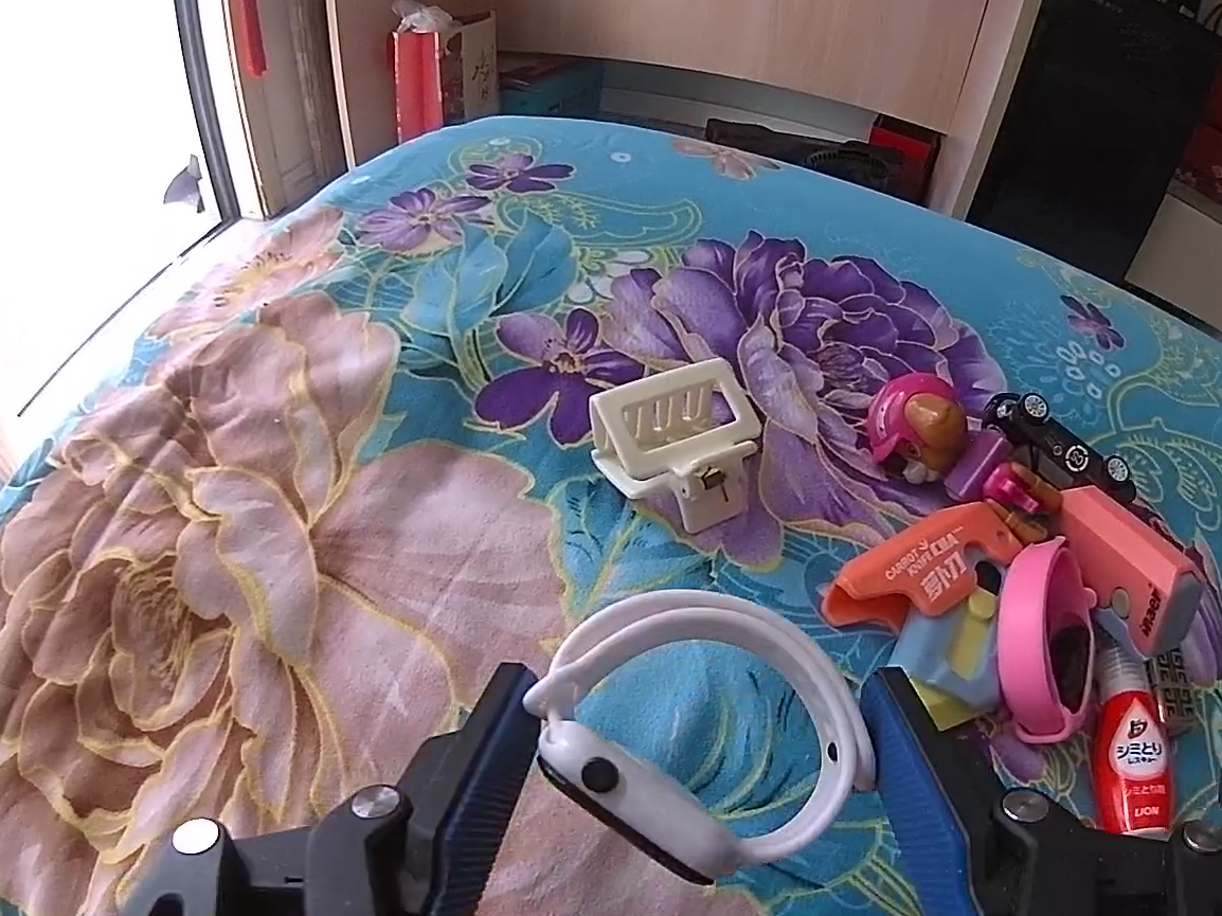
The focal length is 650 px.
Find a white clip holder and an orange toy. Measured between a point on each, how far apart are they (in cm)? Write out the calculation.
White clip holder: pixel (656, 433), depth ≈ 20.9 cm
Orange toy: pixel (926, 568), depth ≈ 19.2 cm
Gap in the image plane ≈ 9.4 cm
Depth gap = 20.9 − 19.2 = 1.7 cm
Straight-line distance = √(gap in the image plane² + depth gap²) = √(9.4² + 1.7²) = 9.6 cm
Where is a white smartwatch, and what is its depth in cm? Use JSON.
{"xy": [620, 787], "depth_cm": 9.3}
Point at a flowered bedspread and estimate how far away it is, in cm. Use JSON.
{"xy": [279, 553], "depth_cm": 18.3}
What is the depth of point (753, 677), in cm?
18.4
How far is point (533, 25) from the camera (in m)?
1.21
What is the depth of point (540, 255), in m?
0.30
